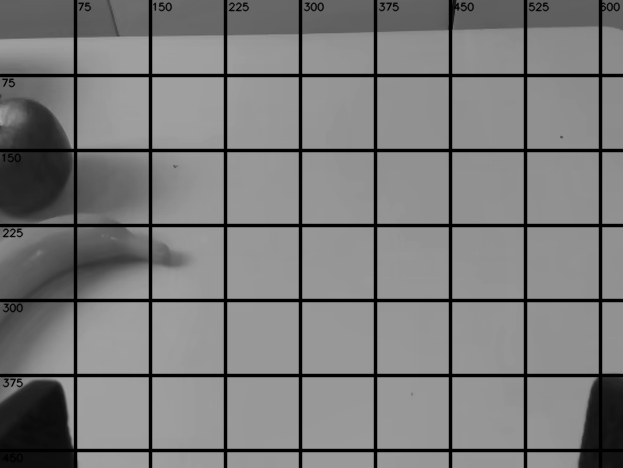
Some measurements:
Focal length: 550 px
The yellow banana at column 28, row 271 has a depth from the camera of 387 mm.
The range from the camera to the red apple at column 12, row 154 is 418 mm.
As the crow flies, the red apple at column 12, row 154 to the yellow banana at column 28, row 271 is 96 mm.
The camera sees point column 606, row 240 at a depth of 422 mm.
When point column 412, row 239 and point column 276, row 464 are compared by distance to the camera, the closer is point column 276, row 464.
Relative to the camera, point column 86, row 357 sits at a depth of 369 mm.
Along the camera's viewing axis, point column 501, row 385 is 351 mm out.
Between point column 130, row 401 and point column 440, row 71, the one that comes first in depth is point column 130, row 401.
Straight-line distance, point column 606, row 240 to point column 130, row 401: 355 mm.
